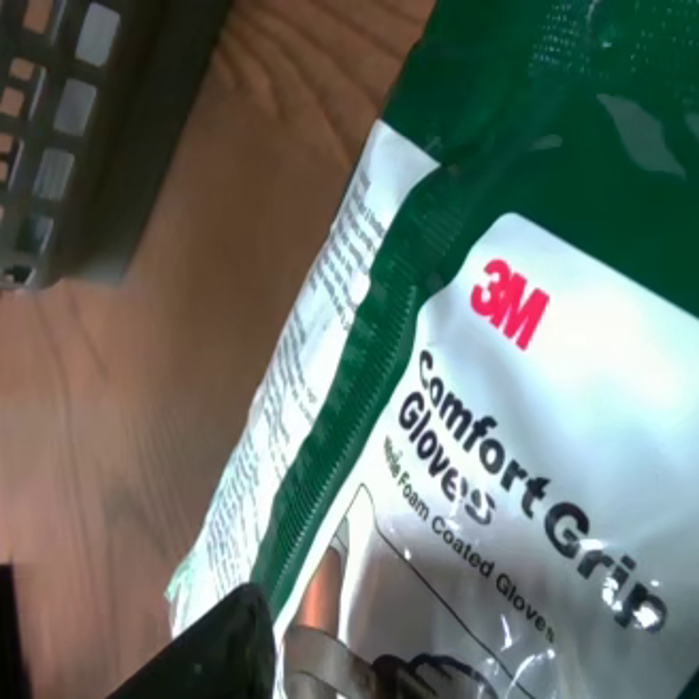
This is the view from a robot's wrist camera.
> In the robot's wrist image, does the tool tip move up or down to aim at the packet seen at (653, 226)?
Up.
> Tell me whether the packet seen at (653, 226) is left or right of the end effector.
Right.
